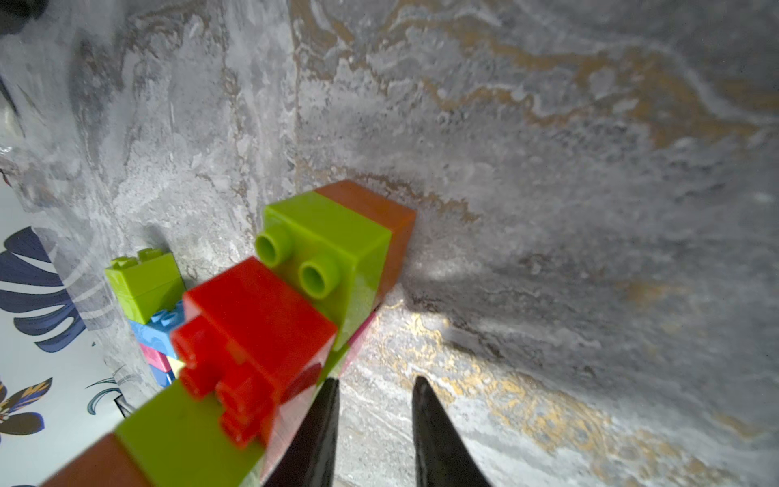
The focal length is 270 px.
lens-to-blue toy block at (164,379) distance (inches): 8
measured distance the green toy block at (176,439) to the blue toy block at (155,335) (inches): 6
